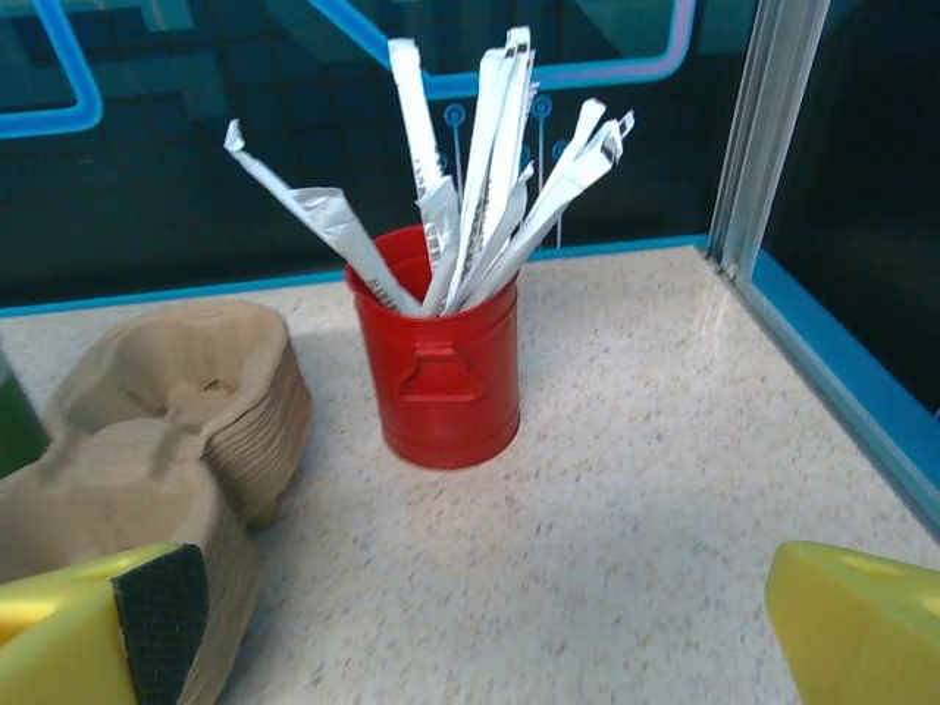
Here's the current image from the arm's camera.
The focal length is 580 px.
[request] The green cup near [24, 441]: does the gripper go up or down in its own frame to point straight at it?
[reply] Down.
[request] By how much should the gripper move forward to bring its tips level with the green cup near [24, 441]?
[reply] Around 181 mm.
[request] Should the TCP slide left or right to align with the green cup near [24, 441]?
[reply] Left.
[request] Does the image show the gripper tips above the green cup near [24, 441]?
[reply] No.
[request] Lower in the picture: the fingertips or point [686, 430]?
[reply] The fingertips.
